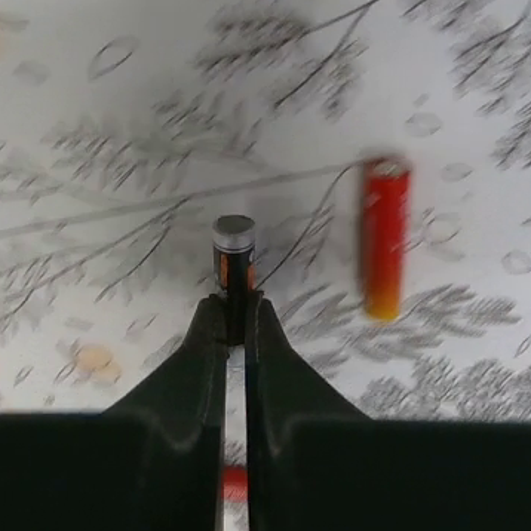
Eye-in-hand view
The fern-printed table cover at <39, 73> — depth? Roughly is fine.

0.12 metres

To grasp the battery at <387, 171>, what opening width is needed? Roughly is fine.

0.01 metres

From this vantage point, how far off is the battery at <387, 171>? Roughly is fine.

0.13 metres

